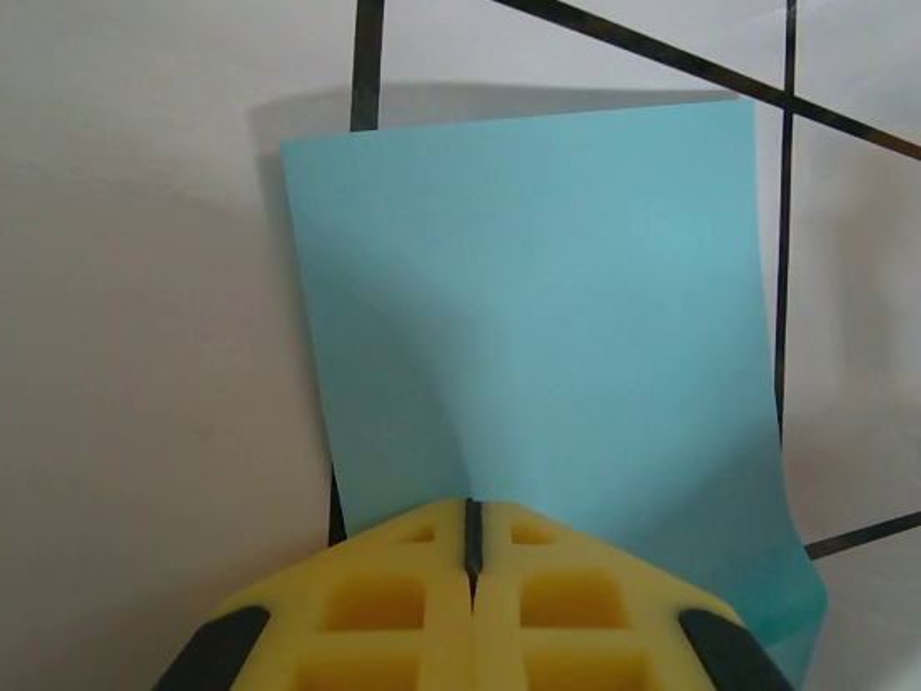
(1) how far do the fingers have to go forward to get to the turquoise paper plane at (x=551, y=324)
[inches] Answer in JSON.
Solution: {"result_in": 0.9}
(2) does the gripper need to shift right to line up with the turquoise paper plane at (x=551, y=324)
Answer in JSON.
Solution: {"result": true}
